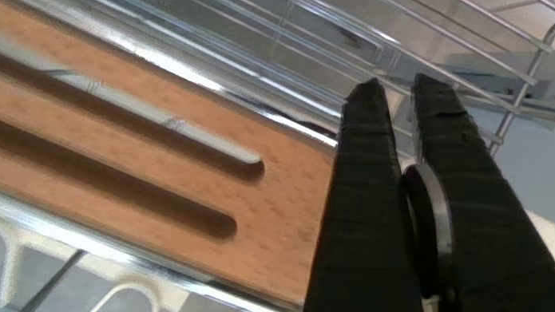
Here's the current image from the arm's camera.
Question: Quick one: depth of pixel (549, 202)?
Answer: roughly 0.304 m

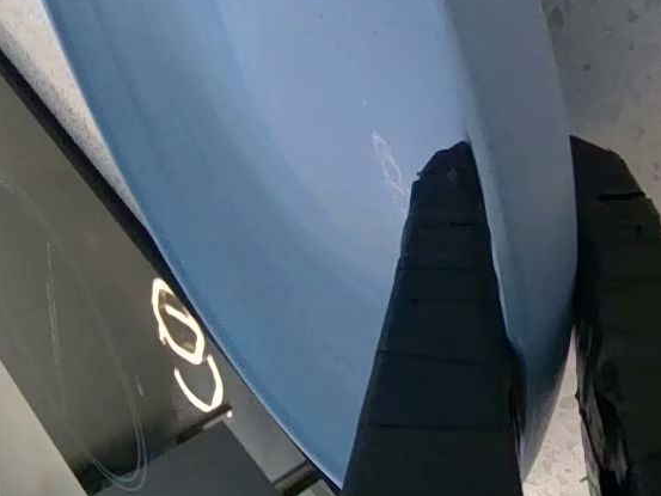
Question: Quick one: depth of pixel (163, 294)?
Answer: roughly 0.312 m

